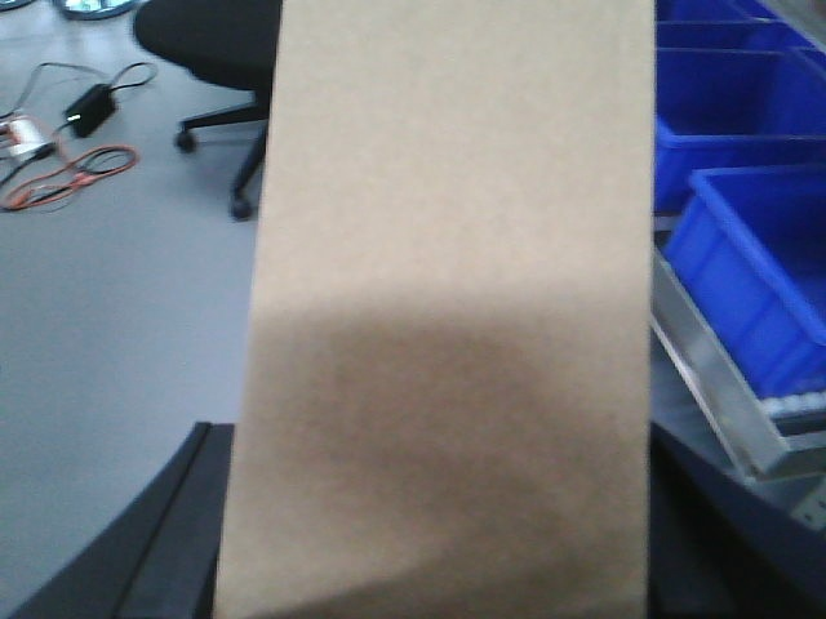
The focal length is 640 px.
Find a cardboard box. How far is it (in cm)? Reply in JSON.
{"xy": [452, 311], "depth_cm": 7.8}
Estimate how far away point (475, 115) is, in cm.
8.3
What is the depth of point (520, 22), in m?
0.085
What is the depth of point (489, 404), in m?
0.077
